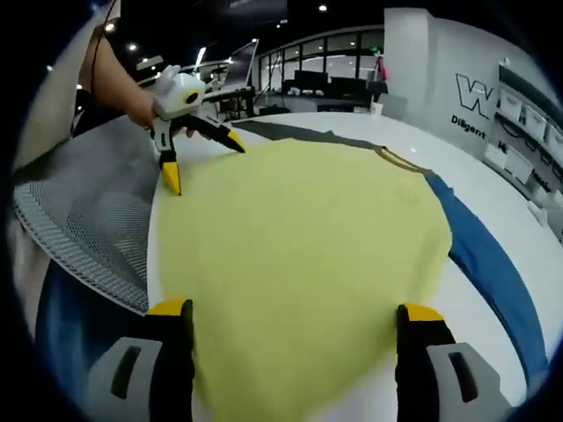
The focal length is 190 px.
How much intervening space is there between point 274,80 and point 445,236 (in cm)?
681.4

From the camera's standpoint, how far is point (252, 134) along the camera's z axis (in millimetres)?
435

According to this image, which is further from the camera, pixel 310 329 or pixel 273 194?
pixel 273 194

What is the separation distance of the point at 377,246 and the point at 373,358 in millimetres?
98

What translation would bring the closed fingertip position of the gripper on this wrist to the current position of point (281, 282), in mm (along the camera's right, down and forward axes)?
(-18, -10, 3)

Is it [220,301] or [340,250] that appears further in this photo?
[340,250]

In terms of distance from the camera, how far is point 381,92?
6.227 ft

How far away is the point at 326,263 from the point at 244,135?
0.408 metres

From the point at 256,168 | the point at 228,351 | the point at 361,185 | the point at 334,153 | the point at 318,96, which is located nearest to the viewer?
the point at 228,351

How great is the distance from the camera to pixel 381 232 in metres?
0.168

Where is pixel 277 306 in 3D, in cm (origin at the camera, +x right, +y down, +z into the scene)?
(-1.0, 5.8, 11.6)

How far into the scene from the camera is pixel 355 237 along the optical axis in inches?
6.46

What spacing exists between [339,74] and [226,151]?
4.348 meters

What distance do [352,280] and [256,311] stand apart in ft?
0.241

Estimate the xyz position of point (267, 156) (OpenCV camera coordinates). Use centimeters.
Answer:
(-4.2, -11.3, 31.1)

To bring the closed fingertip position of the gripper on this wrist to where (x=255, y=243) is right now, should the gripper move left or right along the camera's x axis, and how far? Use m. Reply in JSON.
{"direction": "left", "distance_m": 0.043}

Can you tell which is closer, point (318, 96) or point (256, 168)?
point (256, 168)

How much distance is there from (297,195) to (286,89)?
9.683ft

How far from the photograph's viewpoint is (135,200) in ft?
0.639

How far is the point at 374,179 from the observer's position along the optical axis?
0.822 feet

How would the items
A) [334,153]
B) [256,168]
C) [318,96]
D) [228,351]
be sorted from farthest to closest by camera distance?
[318,96] → [334,153] → [256,168] → [228,351]

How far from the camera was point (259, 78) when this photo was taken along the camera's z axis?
5.016 metres

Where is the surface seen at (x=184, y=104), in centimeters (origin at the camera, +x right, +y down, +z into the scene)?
(-16.1, -17.4, 20.4)

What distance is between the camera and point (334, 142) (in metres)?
0.372

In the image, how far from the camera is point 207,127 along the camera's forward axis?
0.903ft

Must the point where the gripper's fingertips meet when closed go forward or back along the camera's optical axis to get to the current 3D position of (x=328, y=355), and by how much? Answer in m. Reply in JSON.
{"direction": "back", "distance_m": 0.039}

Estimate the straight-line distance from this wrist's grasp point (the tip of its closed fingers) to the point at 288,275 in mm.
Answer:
21
